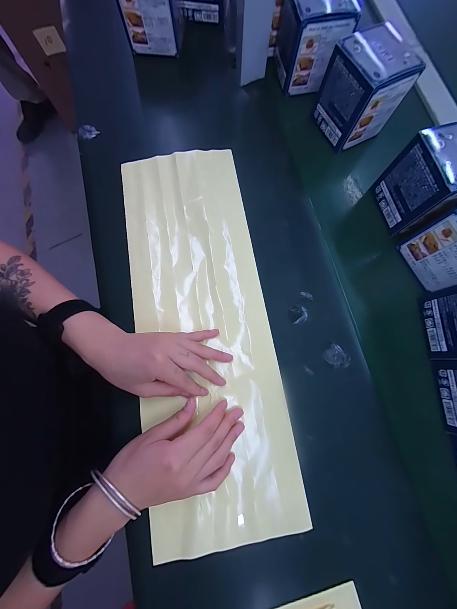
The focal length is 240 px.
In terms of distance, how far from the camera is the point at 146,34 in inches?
14.28

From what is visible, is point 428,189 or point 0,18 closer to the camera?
point 428,189

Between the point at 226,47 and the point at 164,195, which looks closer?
the point at 164,195

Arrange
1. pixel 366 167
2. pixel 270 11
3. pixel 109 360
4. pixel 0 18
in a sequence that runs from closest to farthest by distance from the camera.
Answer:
1. pixel 109 360
2. pixel 270 11
3. pixel 366 167
4. pixel 0 18

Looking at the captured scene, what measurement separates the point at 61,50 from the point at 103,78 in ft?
0.50

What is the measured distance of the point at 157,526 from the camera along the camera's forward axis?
0.843ft

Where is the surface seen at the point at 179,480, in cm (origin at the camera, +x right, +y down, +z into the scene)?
(-4.4, 16.0, 21.4)

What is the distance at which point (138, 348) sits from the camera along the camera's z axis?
0.783ft

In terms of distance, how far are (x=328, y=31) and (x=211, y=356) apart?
0.45 metres

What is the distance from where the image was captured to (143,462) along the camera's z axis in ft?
0.70

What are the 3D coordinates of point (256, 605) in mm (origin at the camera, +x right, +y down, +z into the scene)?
(28, 300, 234)

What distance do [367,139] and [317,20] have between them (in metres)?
0.16

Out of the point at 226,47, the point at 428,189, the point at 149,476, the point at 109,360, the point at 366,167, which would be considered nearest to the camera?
the point at 149,476

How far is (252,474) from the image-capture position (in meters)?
0.26

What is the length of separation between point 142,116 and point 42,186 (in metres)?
0.62

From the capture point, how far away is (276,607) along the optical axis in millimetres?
233

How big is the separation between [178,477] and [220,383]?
0.10 metres

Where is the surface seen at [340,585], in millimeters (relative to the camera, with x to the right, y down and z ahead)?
(113, 285, 239)

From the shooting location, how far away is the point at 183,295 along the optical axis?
0.999 feet

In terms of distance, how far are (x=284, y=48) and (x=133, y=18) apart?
0.756ft

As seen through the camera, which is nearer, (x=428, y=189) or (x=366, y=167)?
(x=428, y=189)

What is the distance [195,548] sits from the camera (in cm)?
24.2

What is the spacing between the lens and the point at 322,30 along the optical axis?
31.1 centimetres
